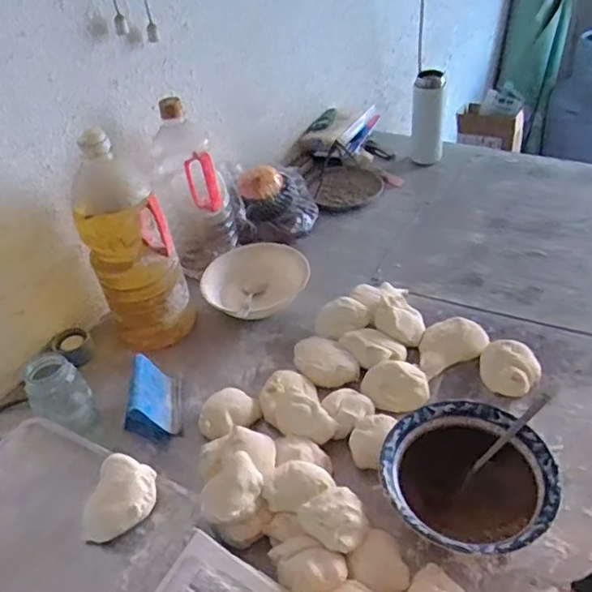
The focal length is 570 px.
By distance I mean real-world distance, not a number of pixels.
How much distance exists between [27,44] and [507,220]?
0.821 m

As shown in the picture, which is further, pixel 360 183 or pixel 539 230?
pixel 360 183

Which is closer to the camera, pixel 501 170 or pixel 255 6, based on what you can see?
pixel 255 6

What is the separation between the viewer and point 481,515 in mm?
598

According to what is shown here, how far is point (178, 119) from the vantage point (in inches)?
32.82

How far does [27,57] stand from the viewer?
2.322ft

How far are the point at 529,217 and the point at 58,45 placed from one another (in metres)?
0.825

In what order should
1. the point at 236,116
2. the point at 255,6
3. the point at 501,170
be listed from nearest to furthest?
the point at 255,6, the point at 236,116, the point at 501,170

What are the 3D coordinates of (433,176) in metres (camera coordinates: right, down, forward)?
(0.288, -0.251, 1.198)

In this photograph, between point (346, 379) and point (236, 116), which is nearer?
point (346, 379)

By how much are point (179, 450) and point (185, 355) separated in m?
0.174

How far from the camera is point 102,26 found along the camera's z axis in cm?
77.2

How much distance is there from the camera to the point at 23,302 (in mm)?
804

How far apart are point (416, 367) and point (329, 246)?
1.119ft

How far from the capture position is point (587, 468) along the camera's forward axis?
633 millimetres

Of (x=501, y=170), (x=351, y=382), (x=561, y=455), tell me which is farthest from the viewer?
(x=501, y=170)

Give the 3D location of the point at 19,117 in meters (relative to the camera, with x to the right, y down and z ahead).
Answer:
(-0.350, -0.226, 0.724)

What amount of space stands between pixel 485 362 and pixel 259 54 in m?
0.713

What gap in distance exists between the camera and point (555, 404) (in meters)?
0.705

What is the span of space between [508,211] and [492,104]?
57.4 cm

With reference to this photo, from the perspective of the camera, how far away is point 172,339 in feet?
2.840

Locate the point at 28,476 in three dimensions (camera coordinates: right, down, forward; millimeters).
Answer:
(-270, 182, 576)

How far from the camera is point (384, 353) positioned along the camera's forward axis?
776 millimetres
